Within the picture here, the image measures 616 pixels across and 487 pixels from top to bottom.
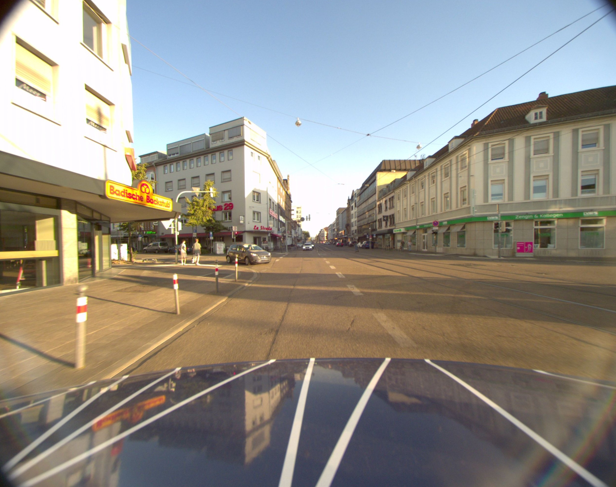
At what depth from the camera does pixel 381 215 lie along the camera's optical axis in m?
49.9

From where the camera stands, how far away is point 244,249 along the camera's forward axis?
50.5 ft

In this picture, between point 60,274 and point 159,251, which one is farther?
point 159,251

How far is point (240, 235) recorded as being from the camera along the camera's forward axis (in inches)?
1316

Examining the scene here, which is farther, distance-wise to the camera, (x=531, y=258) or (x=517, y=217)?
(x=517, y=217)

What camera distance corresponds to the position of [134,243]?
4488 centimetres

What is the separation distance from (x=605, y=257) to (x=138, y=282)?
3102cm

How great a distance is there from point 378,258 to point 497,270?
9172mm

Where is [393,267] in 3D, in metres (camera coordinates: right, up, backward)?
(4.88, -1.39, -12.55)

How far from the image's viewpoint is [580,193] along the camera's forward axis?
18.0 meters

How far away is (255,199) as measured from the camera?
35300 mm

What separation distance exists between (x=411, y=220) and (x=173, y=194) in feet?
135

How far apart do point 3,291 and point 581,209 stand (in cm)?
3373

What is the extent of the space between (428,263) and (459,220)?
11.9m

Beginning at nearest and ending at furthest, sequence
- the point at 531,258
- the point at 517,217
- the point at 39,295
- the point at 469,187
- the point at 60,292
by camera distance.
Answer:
1. the point at 39,295
2. the point at 60,292
3. the point at 531,258
4. the point at 517,217
5. the point at 469,187

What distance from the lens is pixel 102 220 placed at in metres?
12.4

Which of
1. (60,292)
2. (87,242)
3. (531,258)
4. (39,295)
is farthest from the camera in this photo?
(531,258)

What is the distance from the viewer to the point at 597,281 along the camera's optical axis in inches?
312

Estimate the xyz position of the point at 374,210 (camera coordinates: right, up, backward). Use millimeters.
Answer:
(16822, 8285, -56060)

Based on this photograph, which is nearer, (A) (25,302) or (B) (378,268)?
(A) (25,302)

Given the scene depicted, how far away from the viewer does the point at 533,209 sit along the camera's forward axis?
62.7 ft

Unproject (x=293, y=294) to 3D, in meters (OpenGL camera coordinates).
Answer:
(-0.44, -1.61, -7.03)

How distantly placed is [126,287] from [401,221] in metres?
38.6
